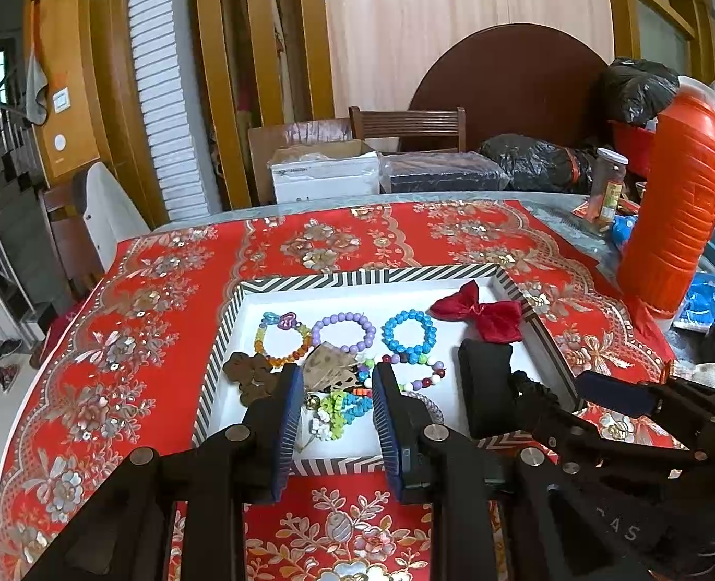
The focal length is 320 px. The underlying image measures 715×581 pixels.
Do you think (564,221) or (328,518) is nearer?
(328,518)

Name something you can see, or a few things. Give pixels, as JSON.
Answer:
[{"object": "tall orange bottle", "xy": [671, 216]}, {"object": "glass jar", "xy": [609, 185]}]

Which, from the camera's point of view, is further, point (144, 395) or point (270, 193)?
point (270, 193)

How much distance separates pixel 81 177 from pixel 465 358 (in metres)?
1.281

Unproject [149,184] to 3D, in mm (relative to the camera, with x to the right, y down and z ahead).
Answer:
(-786, -407, 984)

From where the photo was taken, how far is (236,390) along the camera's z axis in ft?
0.943

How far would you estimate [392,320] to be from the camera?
0.351 meters

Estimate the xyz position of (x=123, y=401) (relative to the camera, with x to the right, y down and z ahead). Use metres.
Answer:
(-0.255, 0.123, 0.269)

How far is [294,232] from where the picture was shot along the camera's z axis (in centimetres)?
55.5

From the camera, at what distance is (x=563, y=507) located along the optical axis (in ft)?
0.157

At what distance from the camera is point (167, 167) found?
3.237 feet

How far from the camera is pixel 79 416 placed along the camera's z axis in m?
0.241

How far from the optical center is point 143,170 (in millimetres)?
945

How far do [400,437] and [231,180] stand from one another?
3.867 feet

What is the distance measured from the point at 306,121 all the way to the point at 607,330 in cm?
109.0

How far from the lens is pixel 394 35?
0.892 m

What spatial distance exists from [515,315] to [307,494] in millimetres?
271

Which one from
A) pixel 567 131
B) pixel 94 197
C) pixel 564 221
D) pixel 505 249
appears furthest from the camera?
pixel 567 131
